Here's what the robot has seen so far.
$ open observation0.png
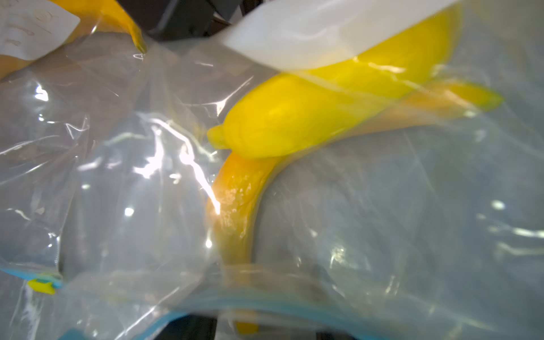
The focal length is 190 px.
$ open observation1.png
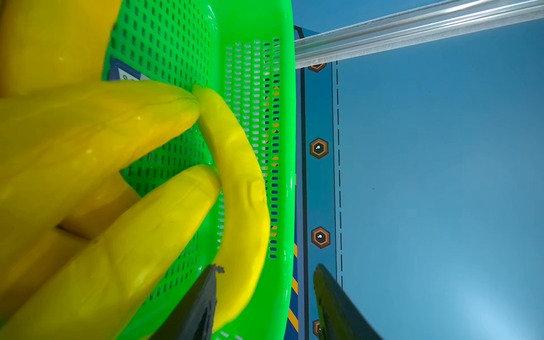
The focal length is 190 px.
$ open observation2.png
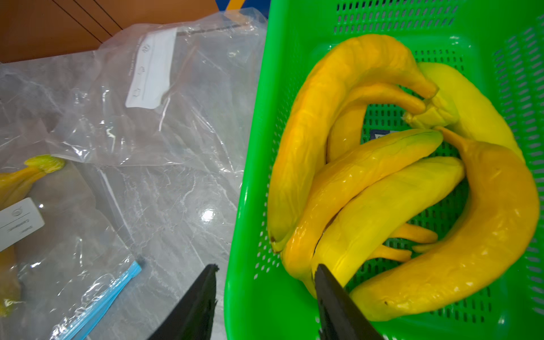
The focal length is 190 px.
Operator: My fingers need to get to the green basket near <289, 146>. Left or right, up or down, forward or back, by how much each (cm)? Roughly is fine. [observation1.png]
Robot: 3 centimetres to the right / 1 centimetre up / 15 centimetres forward
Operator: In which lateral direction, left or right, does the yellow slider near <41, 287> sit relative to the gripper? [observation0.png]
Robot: left
